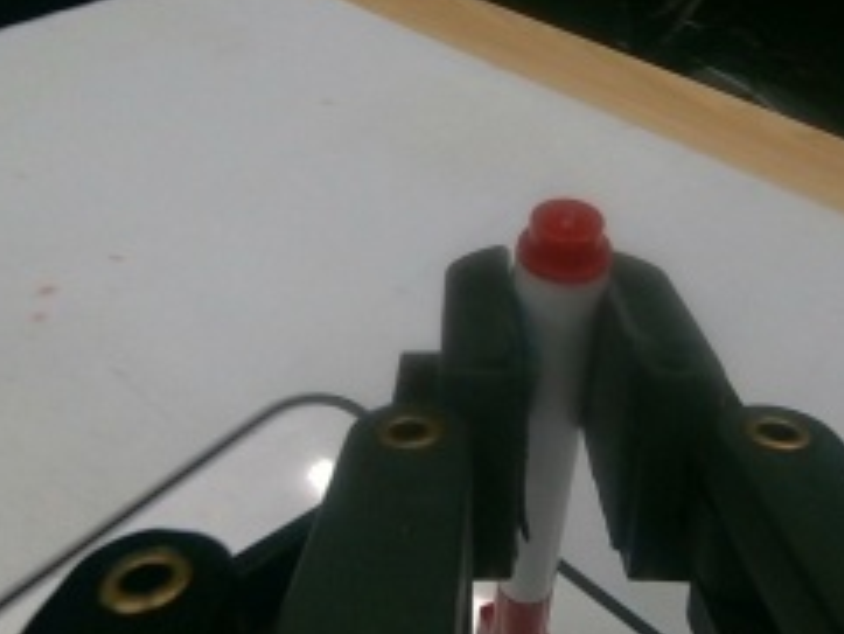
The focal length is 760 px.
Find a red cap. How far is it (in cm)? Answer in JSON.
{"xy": [562, 243], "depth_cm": 8.9}
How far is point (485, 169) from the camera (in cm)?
31.0
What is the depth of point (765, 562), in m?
0.06
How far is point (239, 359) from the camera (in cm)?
22.7
